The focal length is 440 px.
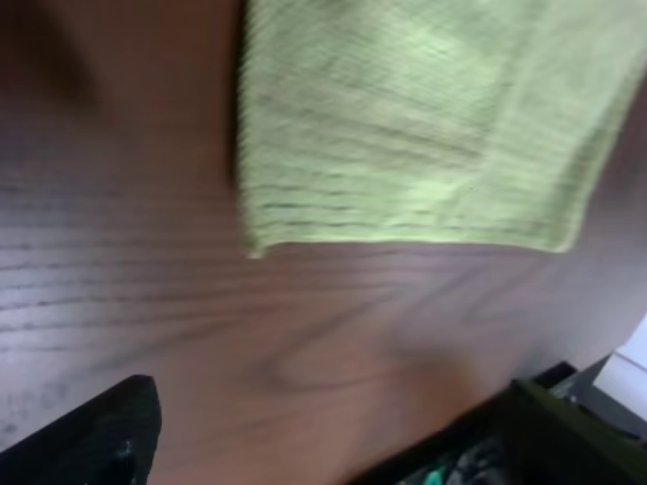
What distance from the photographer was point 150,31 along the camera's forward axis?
12.1 cm

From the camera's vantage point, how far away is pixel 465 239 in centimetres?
28.2

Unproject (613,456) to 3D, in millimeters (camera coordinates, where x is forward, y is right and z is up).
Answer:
(61, 41, -30)

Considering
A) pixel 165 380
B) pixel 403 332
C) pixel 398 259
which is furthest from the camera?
pixel 403 332

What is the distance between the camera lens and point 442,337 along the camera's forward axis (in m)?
0.338

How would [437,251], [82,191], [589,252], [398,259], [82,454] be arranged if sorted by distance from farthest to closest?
[589,252], [437,251], [398,259], [82,191], [82,454]

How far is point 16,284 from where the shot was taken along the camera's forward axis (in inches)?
5.25

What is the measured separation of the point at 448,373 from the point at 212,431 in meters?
0.229

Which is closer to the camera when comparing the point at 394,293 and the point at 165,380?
the point at 165,380

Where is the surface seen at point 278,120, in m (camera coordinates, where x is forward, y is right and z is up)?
(0.159, -0.016, 0.044)

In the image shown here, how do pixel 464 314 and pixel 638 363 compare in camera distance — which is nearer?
pixel 464 314

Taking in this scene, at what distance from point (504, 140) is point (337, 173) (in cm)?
12.2

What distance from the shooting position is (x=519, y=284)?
37.9 cm

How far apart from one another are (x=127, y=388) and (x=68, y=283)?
76 mm

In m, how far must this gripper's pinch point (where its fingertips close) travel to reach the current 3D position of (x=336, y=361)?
0.172

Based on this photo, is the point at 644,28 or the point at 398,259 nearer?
the point at 398,259

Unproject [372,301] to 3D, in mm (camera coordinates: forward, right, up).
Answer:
(255, 29, -34)

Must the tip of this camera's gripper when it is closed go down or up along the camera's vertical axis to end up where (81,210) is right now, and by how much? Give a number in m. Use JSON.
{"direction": "up", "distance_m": 0.043}

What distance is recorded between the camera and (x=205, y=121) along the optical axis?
144 mm

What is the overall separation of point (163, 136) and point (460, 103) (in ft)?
0.473

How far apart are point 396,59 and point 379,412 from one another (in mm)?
261

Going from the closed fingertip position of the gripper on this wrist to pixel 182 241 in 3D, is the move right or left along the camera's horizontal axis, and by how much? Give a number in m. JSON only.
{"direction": "left", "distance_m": 0.051}

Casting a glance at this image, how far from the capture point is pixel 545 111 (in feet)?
0.866

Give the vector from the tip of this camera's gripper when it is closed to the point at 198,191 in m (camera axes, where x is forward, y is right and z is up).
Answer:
(0.059, -0.044, 0.052)

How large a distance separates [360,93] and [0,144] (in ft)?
0.398

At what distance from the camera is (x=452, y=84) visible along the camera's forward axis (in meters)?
0.204

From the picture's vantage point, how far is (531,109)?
25.4 cm
